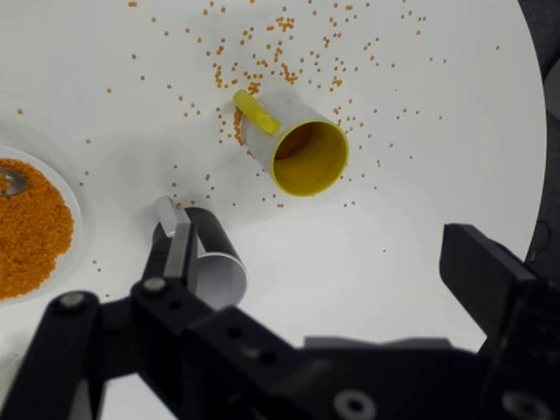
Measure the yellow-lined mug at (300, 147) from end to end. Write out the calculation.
Actual span ≈ 11.8 cm
Opposite edges: (262, 97), (330, 185)
Span in pixels = √((330 − 262)² + (185 − 97)²) = 111 px
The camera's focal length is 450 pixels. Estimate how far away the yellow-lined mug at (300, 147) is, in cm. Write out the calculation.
Depth = focal length × actual span ÷ span in pixels = 450 × 11.8 ÷ 111 = 47.8 cm
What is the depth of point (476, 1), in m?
0.52
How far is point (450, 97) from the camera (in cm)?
57.1
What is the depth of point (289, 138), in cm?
51.4
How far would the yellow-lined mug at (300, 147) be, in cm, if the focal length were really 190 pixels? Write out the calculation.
Depth = focal length × actual span ÷ span in pixels = 190 × 11.8 ÷ 111 = 20.2 cm
